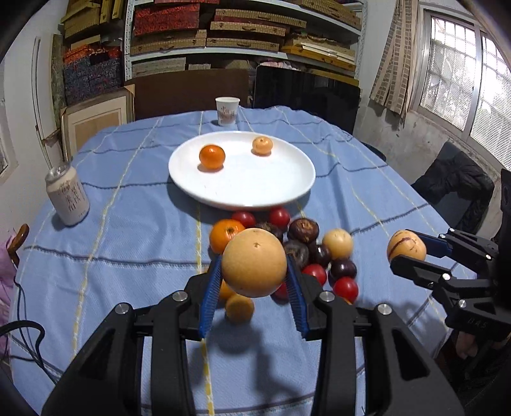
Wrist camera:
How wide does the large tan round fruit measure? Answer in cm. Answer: 3.6 centimeters
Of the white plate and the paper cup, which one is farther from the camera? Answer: Probably the paper cup.
